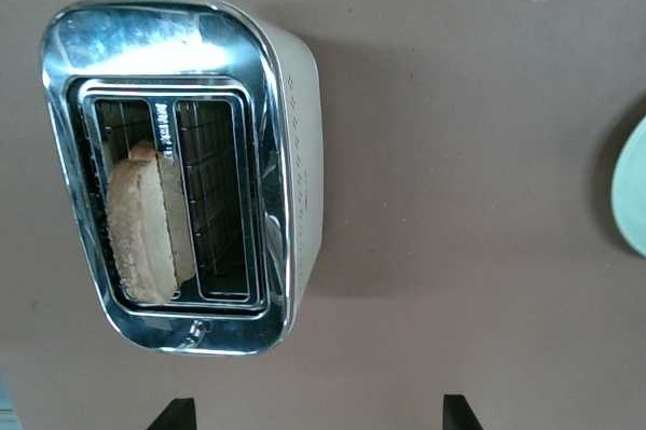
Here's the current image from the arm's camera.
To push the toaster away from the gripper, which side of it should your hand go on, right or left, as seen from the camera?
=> right
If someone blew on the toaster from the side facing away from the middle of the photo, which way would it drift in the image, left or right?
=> right
